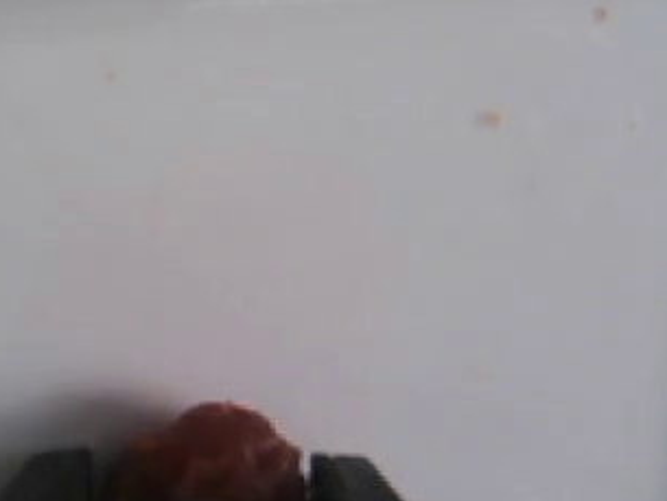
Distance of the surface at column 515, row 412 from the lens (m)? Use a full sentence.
The range from the camera to the surface at column 515, row 412 is 0.143 meters.
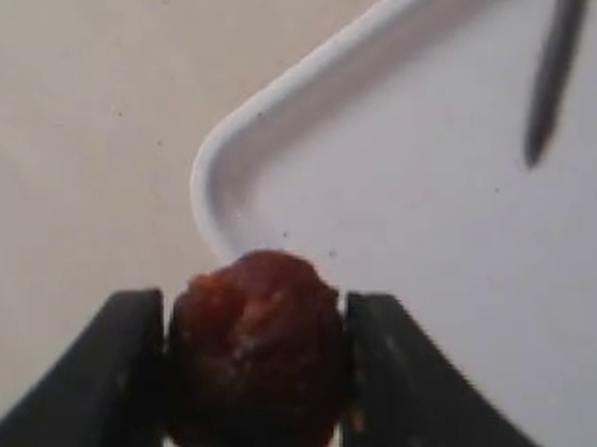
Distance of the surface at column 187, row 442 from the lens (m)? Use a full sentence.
The range from the camera to the surface at column 187, row 442 is 0.117 meters.
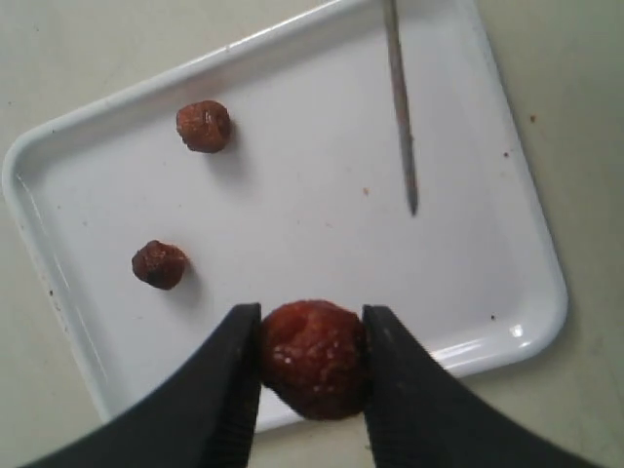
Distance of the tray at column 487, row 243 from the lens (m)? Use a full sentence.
The range from the camera to the tray at column 487, row 243 is 0.239 meters.
